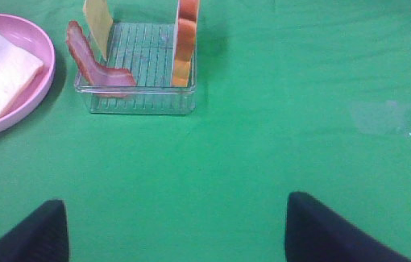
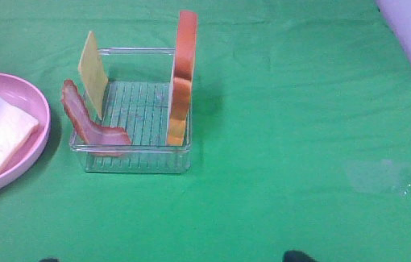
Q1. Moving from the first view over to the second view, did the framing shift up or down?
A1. up

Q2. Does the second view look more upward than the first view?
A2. yes

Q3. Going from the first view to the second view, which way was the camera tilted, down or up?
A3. up

